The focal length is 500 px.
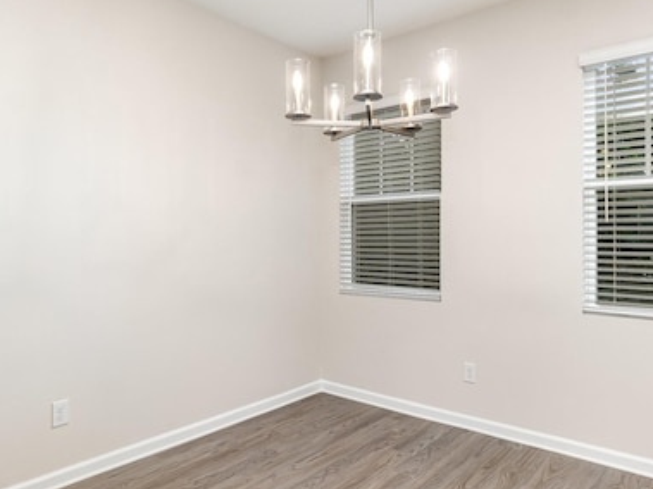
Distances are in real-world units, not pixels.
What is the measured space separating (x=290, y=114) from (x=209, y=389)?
7.26 feet

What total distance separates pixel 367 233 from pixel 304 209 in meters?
0.56

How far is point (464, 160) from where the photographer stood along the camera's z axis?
3411 millimetres

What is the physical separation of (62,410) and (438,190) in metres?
2.72

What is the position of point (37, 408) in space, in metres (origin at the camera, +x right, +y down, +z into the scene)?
(-1.47, 0.84, 2.57)

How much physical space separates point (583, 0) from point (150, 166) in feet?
9.03

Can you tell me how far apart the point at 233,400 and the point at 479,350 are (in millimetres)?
1746

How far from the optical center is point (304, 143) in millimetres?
4108

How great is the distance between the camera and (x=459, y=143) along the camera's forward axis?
135 inches

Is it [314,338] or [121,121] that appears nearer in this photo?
[121,121]

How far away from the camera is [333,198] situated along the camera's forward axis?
4.18m

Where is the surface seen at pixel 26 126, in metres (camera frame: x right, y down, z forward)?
(-1.50, -0.59, 2.51)

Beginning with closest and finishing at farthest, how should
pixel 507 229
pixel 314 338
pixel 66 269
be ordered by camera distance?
pixel 66 269 → pixel 507 229 → pixel 314 338

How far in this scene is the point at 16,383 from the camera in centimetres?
250

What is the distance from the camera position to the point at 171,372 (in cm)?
318

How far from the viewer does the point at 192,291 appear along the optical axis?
10.8 ft

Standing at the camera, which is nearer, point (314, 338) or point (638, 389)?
point (638, 389)

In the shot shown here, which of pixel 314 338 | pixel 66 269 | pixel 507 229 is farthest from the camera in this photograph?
pixel 314 338

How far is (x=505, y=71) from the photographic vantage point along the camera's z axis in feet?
10.5

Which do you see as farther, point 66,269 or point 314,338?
point 314,338

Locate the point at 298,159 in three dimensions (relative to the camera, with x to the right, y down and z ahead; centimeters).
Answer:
(-22, -70, 407)

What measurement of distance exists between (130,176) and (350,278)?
191 cm

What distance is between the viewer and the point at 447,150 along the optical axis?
3.50m
